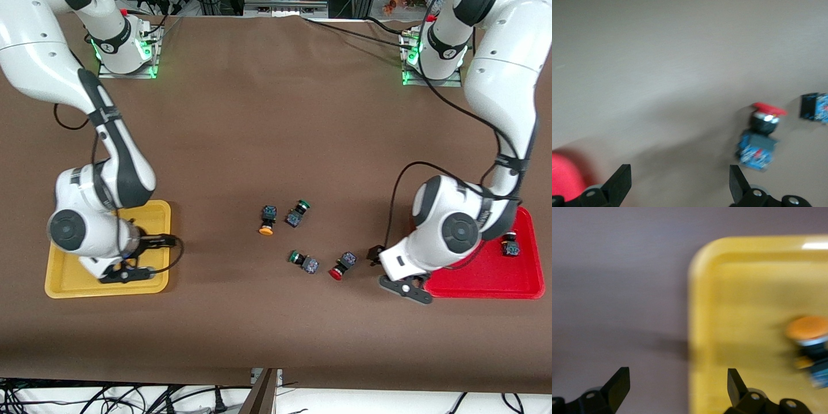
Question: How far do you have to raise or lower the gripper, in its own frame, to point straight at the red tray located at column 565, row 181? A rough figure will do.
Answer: Down 1 in

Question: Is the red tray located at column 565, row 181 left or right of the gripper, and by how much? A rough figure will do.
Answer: Left 5 in

